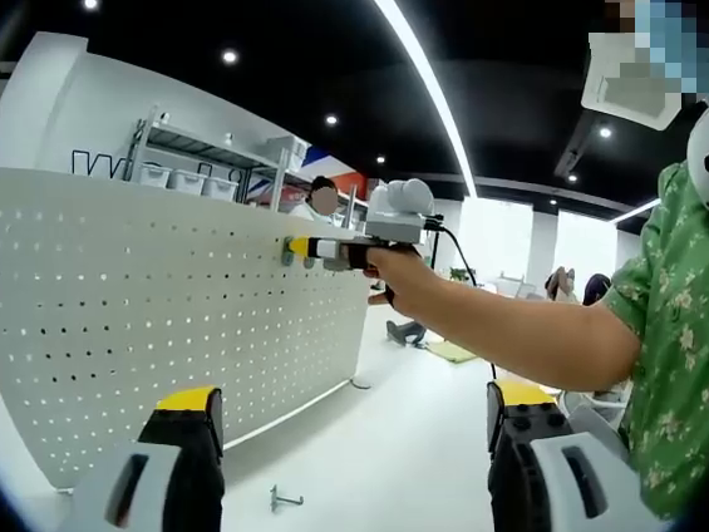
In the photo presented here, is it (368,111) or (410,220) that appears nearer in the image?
(410,220)

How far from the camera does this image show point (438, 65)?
1.96 m

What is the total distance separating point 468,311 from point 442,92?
239.4 cm

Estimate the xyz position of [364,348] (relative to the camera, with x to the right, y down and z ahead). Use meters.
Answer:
(0.035, 0.283, 0.886)

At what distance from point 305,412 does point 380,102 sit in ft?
11.24

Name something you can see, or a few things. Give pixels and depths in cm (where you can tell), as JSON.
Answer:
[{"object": "loose hook", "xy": [277, 500]}, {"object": "white table", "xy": [368, 459], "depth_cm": 35.6}]

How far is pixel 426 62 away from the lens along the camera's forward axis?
1518 mm

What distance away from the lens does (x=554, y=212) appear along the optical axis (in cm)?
453.7

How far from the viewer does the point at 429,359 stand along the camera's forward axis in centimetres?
85.2

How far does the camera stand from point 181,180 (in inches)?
67.15

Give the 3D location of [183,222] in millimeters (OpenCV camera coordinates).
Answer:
(-179, -45, 235)

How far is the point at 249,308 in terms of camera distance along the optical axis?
0.34 metres

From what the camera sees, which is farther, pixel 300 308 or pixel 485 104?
pixel 485 104

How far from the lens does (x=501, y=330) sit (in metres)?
0.22

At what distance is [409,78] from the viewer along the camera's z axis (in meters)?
2.30

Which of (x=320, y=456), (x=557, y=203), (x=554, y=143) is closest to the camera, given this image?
(x=320, y=456)

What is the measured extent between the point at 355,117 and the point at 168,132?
8.579 ft

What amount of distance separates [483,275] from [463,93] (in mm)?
3962
